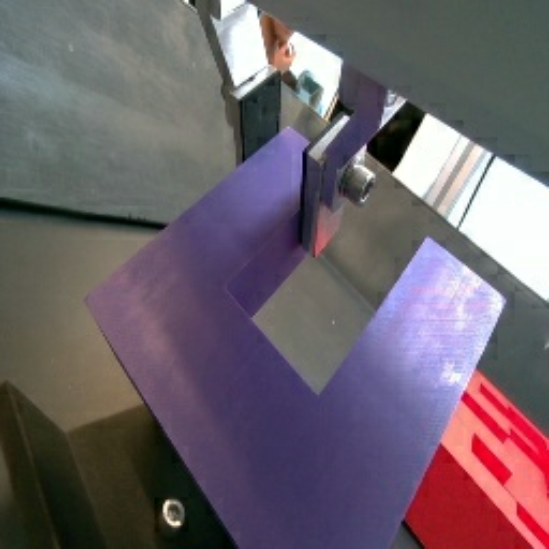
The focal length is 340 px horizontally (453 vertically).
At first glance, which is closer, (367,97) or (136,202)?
(367,97)

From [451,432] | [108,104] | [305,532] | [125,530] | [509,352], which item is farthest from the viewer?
[509,352]

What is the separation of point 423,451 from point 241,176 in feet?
0.414

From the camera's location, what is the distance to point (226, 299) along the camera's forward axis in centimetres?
14.4

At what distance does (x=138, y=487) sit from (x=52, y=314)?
0.314 ft

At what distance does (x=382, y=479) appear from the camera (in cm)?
11.3

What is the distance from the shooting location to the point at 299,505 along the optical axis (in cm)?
10.9

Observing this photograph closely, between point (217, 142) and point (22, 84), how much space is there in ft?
0.668

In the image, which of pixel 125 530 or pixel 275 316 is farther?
pixel 275 316

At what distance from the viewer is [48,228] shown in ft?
0.772

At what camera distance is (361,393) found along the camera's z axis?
12.6 cm

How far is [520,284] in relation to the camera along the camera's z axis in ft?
1.479

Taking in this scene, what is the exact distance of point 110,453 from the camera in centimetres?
14.5

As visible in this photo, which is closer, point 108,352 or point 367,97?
point 367,97

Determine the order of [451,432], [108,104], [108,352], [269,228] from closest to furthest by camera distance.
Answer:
[269,228] < [108,352] < [451,432] < [108,104]

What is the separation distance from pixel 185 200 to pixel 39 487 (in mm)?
275

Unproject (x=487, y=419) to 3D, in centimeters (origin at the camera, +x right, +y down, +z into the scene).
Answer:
(20.5, 10.2, 31.0)

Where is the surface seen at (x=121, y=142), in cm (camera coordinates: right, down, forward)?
(-13.0, -8.7, 29.3)

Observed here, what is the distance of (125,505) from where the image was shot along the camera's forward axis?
5.30 inches

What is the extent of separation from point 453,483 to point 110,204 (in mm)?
295

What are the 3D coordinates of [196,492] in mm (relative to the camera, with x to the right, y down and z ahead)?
(-34, 76, 155)

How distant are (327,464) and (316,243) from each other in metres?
0.091

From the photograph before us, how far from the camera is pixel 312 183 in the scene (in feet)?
0.520
